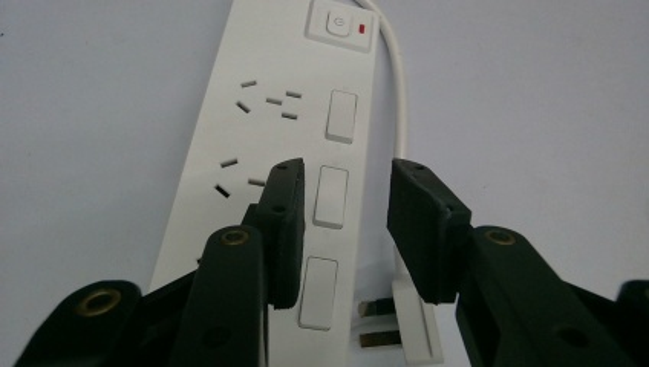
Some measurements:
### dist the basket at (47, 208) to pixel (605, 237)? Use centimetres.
basket not visible

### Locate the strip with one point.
(253, 115)

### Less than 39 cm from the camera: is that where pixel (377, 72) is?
yep

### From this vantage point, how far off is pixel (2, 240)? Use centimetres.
roughly 14.9 cm

